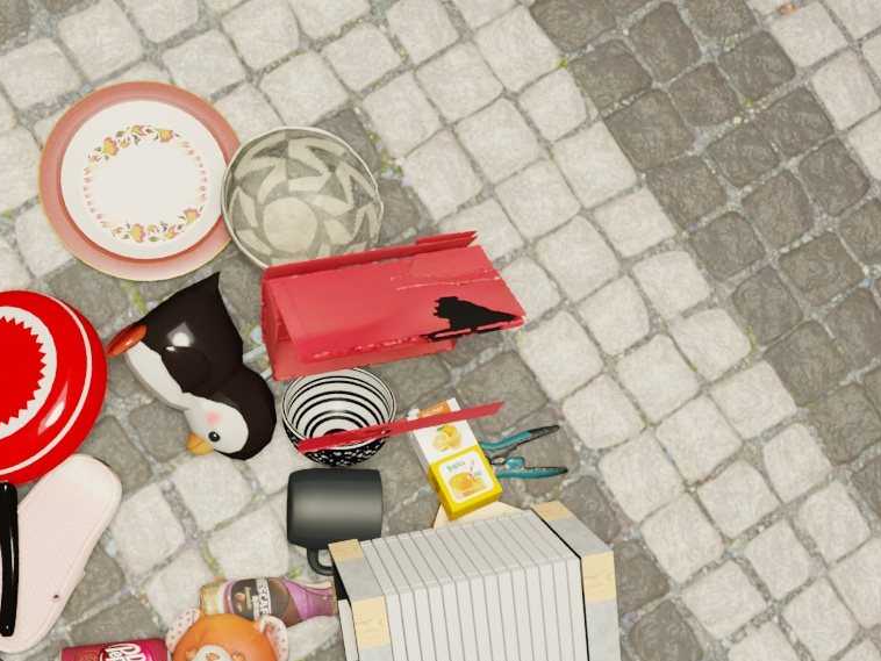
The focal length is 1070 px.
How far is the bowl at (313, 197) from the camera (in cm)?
116.3
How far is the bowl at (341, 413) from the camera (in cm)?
114.0
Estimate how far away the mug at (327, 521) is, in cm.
113.0
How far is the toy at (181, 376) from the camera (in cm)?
110.6
